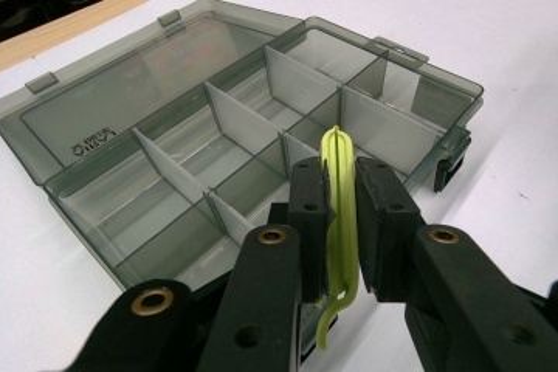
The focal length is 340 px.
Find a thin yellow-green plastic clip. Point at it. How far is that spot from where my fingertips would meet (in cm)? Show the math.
Where the fingertips would meet: at (344, 208), depth ≈ 11.4 cm
Thin yellow-green plastic clip: at (337, 158), depth ≈ 9.8 cm
Forward = object depth − fingertip depth = 9.8 − 11.4 = -1.6 cm
Right of the fingertips ≈ -0.4 cm
Down from the fingertips ≈ -1.5 cm
Straight-line distance = √(forward² + right² + down²) = √((-1.6)² + (-0.4)² + (-1.5)²) = 2.2 cm
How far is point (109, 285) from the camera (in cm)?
16.9
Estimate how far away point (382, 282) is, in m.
0.081
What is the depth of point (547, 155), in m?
0.214
